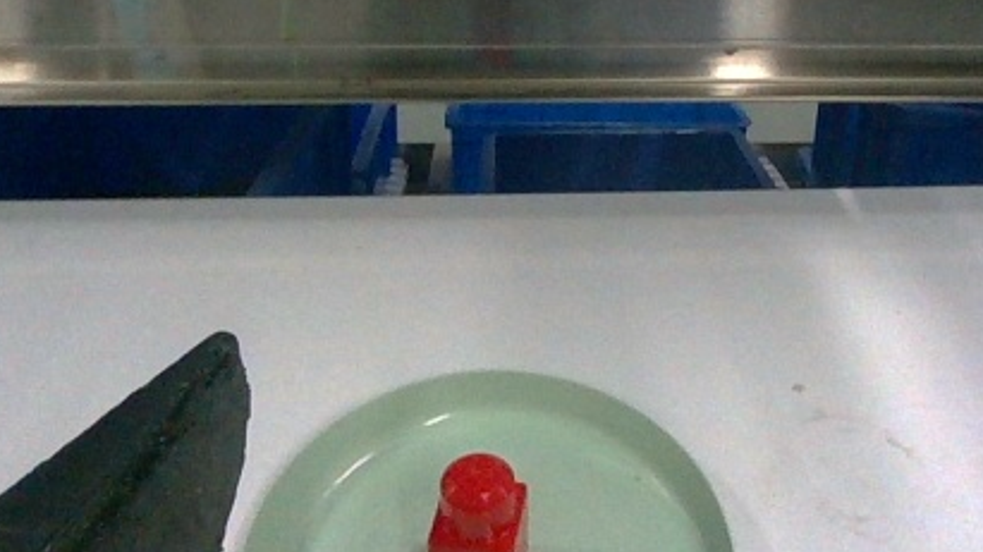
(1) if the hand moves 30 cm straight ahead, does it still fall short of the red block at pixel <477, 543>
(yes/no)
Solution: no
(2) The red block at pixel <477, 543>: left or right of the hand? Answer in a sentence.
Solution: In this image, the red block at pixel <477, 543> sits on the gripper's left.
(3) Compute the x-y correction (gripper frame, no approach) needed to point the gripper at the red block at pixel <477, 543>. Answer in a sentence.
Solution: Aligning the claw with the red block at pixel <477, 543> in the gripper's frame takes 4.1 cm left and 21.0 cm down.
